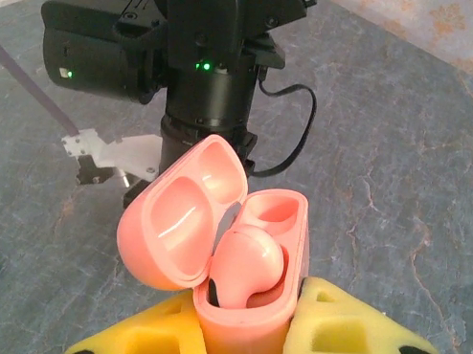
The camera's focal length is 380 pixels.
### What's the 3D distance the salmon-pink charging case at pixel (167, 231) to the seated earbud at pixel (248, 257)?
Close to 18 mm.

